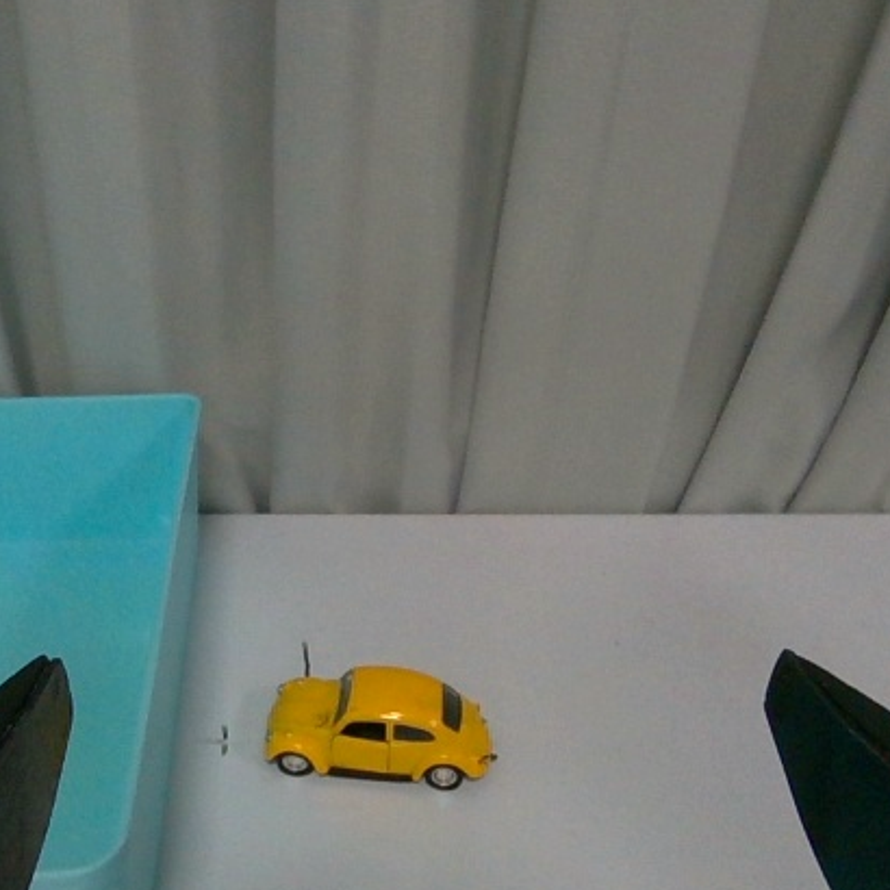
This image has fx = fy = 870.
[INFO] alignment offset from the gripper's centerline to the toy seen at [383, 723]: 2cm to the right and 22cm down.
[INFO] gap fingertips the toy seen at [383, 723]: 30cm.
